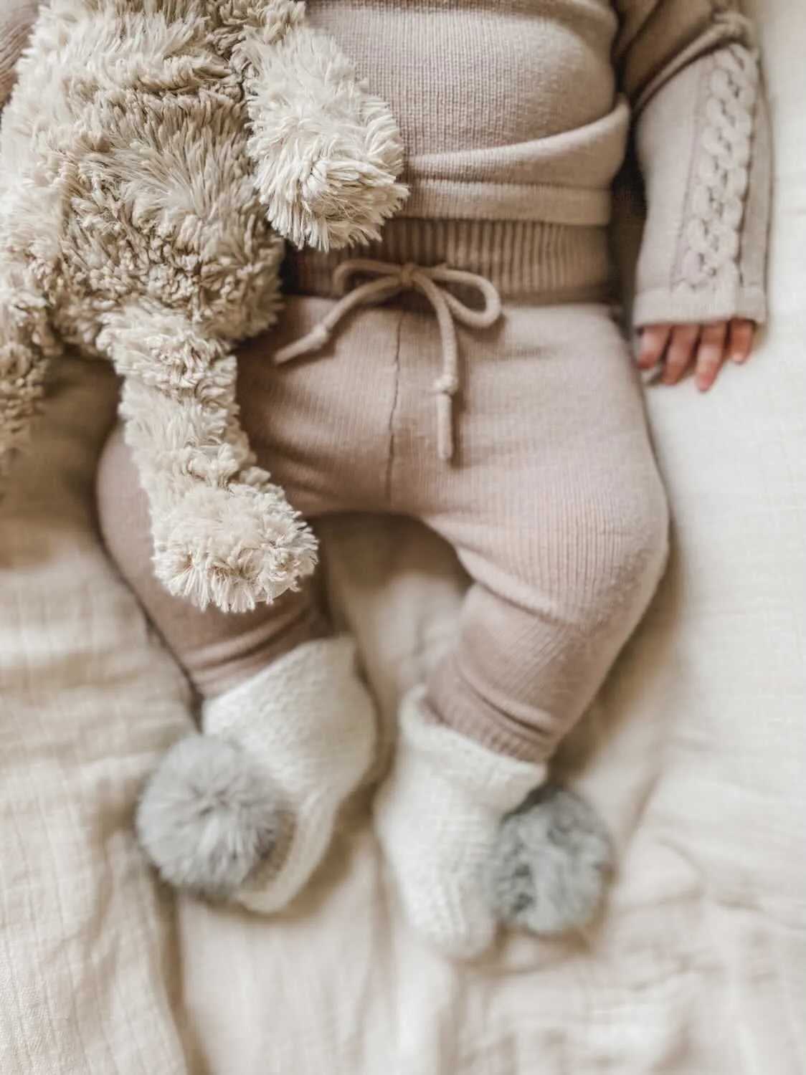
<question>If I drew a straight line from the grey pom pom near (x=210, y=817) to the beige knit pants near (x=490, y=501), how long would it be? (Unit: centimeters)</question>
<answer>Looks like 14.9 centimeters.</answer>
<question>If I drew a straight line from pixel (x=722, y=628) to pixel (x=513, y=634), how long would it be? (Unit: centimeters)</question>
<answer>Looks like 7.7 centimeters.</answer>
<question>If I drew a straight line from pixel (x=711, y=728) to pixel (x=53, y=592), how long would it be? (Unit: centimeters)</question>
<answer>Looks like 24.3 centimeters.</answer>
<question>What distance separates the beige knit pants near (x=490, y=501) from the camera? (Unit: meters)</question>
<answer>0.512 meters.</answer>
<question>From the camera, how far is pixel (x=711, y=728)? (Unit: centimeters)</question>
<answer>Roughly 52.9 centimeters.</answer>
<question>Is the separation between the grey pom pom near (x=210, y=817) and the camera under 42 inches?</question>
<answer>yes</answer>
